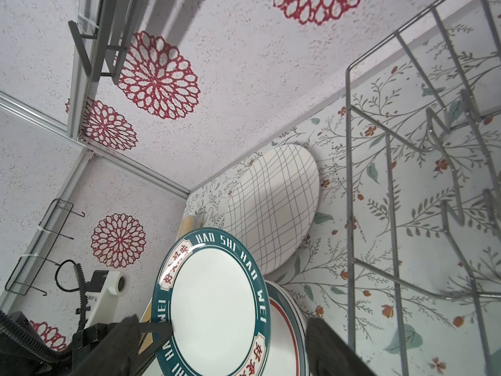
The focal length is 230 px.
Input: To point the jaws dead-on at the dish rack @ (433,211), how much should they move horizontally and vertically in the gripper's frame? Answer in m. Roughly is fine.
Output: right by 0.22, then down by 0.03
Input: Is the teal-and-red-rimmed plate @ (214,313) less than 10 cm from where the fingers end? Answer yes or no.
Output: No
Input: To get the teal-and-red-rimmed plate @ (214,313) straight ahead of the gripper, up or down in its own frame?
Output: down
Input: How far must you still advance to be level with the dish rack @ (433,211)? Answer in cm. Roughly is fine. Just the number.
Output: 16
